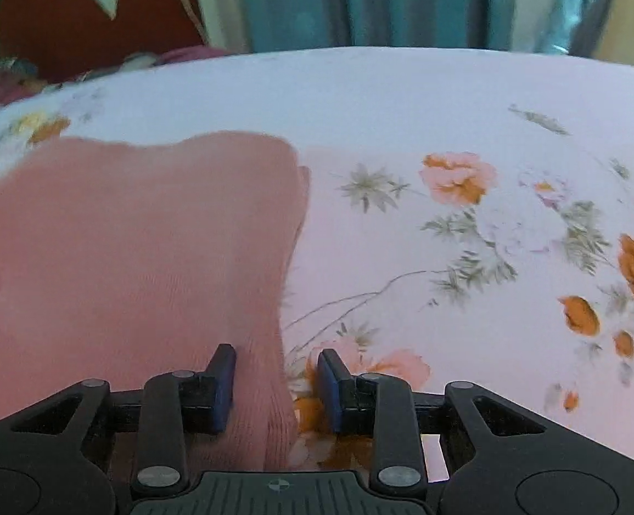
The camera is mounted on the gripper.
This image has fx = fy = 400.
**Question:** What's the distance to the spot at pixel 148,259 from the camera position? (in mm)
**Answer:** around 148 mm

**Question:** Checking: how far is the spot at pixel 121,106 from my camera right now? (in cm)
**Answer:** around 33.0 cm

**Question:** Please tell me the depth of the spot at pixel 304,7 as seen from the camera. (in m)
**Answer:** around 1.051 m

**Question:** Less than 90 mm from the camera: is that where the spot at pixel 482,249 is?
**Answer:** no

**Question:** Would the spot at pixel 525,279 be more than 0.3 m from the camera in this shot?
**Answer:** no

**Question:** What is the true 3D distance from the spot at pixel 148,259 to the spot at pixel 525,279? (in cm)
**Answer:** around 15.5 cm

